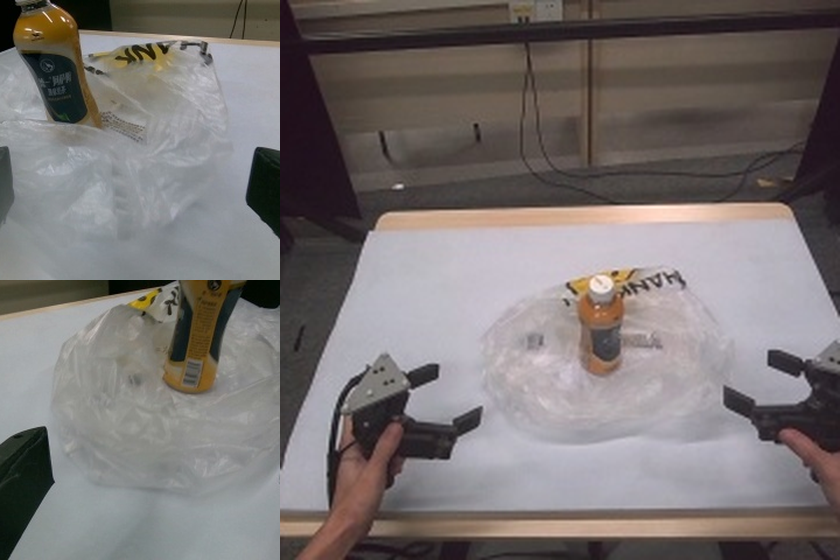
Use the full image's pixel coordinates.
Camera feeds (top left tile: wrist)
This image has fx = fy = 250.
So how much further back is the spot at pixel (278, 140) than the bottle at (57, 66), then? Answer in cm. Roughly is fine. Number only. 4
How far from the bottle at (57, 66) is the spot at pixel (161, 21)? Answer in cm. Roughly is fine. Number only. 159
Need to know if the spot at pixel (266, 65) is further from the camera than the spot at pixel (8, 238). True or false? true
